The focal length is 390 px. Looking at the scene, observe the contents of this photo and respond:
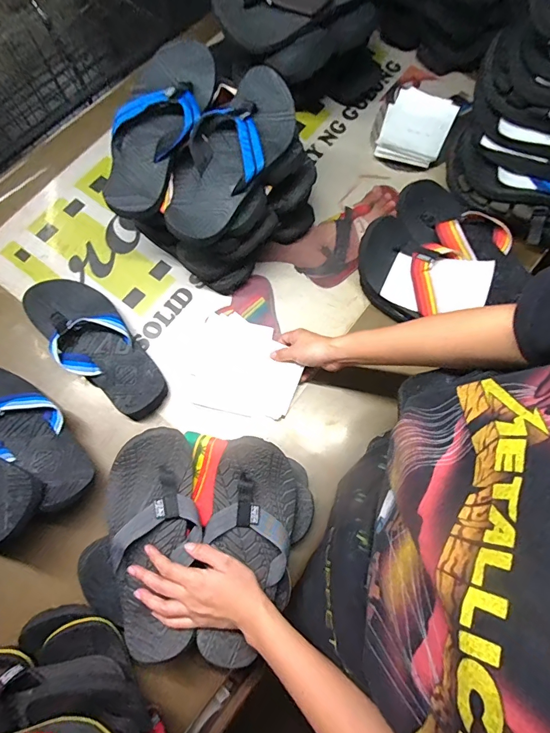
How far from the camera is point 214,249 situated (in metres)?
0.56

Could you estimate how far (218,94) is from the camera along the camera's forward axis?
22.69 inches

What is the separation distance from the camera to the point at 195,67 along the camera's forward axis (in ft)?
1.79

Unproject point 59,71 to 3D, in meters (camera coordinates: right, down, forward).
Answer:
(-0.552, -0.754, 1.008)

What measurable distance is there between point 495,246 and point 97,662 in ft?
2.56

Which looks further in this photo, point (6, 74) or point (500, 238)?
point (6, 74)

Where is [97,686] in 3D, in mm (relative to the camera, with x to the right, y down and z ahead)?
(-182, 330, 406)

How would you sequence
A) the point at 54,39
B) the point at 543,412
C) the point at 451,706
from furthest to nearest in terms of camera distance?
1. the point at 54,39
2. the point at 543,412
3. the point at 451,706

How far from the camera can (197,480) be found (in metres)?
0.52

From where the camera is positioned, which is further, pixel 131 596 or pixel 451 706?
pixel 131 596

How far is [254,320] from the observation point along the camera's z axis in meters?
0.66

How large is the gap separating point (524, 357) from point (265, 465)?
31.0cm

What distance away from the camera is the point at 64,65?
1.00 metres

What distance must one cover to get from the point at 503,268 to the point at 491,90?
0.803 feet

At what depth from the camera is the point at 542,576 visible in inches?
6.56

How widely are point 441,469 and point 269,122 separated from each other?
0.50m

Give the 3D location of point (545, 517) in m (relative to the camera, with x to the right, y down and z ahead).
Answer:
(0.122, 0.068, 0.178)

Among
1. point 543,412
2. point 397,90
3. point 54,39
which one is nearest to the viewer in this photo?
point 543,412

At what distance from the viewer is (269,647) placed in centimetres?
41.2

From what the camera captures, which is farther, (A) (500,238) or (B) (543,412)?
(A) (500,238)

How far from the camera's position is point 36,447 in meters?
0.53

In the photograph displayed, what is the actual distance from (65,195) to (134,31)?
0.59 meters

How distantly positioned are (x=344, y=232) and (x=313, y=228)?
5.9cm
